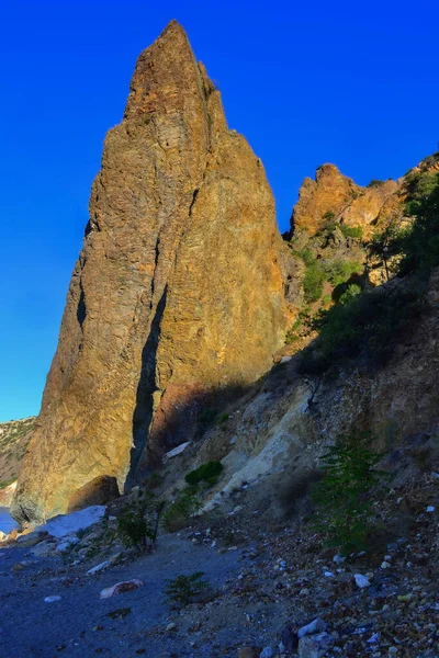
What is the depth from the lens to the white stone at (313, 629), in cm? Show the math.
Opposite edges: (296, 633), (325, 623)
Physical span across the line of sight ≈ 32.2 cm
Span in the image = sqrt((325 - 296)^2 + (633 - 623)^2) = 31 px
Focal length ≈ 490 px
Depth = focal length * physical span / span in the image = 490 * 32.2 / 31 = 509.0 cm
